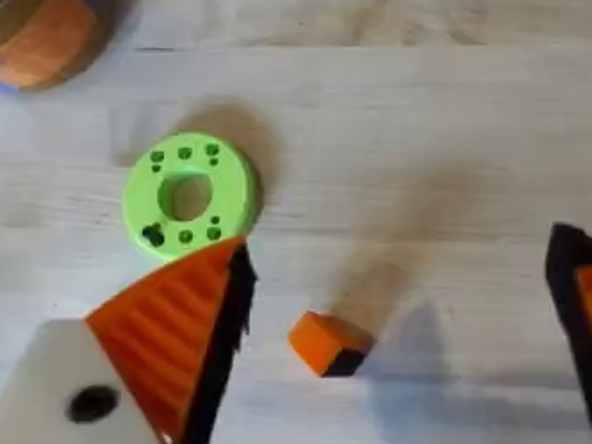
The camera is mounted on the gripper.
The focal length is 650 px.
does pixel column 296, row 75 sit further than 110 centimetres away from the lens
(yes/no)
no
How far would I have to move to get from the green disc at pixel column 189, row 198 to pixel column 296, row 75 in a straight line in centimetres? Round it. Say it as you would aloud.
twelve centimetres
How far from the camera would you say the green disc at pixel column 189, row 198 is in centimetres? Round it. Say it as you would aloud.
forty-seven centimetres
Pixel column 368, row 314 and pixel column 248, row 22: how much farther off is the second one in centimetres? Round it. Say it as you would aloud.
eight centimetres
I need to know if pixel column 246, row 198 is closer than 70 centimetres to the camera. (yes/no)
yes
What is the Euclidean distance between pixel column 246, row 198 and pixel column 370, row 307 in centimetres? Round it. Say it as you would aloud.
eleven centimetres
